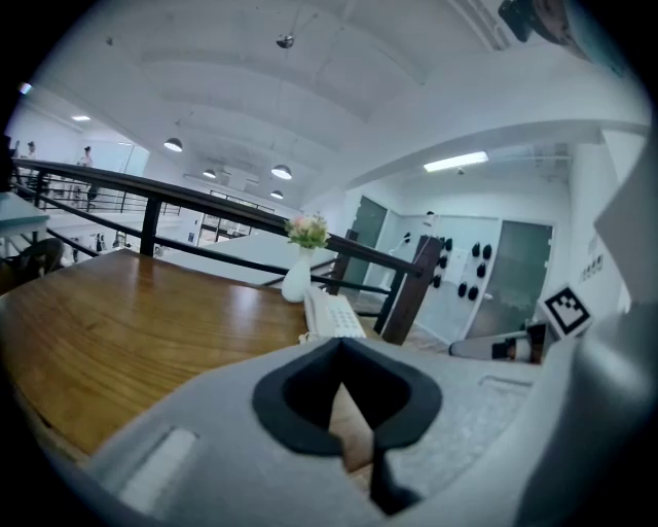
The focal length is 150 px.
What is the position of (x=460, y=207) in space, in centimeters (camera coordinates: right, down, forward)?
(287.3, -129.3, 291.3)

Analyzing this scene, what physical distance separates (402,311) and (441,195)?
3.594 m

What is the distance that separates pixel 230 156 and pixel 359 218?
4651mm

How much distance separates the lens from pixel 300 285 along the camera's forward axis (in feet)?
2.032

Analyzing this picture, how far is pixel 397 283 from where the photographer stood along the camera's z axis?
1120 mm

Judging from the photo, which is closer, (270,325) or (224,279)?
(270,325)

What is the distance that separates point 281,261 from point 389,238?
11.114ft

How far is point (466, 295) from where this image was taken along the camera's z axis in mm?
2592

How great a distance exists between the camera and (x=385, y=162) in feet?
6.382

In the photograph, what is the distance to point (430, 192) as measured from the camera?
3.597 metres

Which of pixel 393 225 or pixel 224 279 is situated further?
pixel 393 225

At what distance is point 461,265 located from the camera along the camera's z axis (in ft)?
9.176

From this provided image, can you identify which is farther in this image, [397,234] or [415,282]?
[397,234]

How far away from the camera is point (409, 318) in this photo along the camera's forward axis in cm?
137.1

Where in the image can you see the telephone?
[331,314]

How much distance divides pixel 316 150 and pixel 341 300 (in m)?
4.820

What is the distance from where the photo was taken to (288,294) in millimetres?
628

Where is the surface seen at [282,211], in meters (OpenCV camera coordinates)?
(-2.163, -2.093, 5.914)
